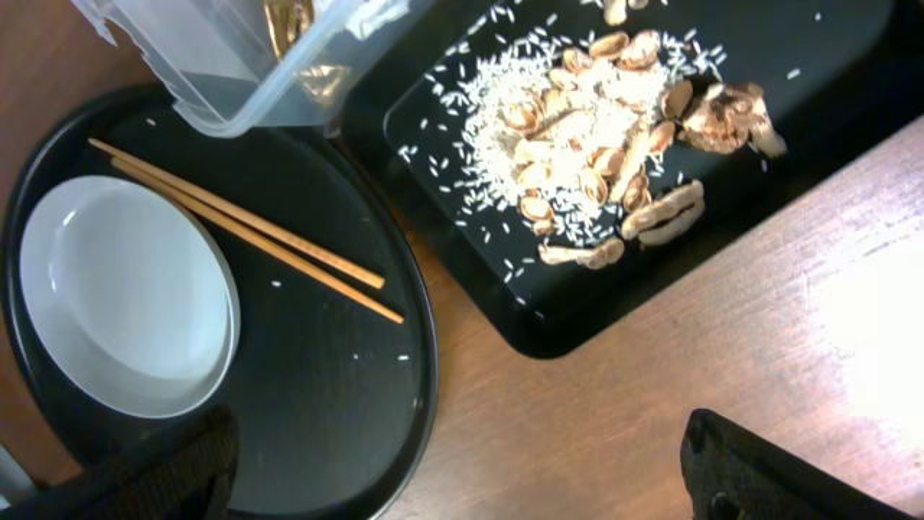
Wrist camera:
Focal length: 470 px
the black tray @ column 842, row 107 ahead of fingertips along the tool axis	17.8 cm
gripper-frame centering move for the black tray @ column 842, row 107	Right: 19.5 cm, up: 4.3 cm
